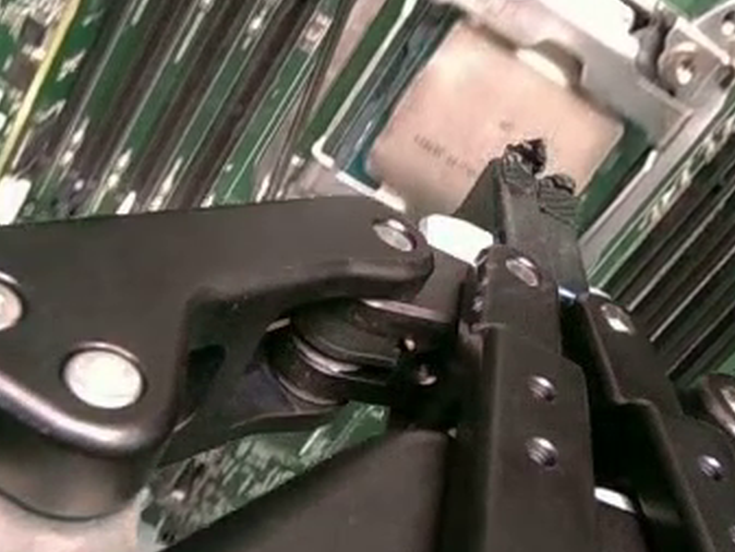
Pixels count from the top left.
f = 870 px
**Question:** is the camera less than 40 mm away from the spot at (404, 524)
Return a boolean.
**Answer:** false

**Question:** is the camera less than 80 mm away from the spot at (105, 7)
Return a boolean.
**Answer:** false

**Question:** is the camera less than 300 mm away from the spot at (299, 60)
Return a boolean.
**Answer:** true

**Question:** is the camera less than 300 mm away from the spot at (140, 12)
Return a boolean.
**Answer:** true

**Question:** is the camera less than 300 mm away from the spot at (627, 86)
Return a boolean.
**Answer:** true

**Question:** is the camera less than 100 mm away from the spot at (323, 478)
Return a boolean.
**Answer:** true

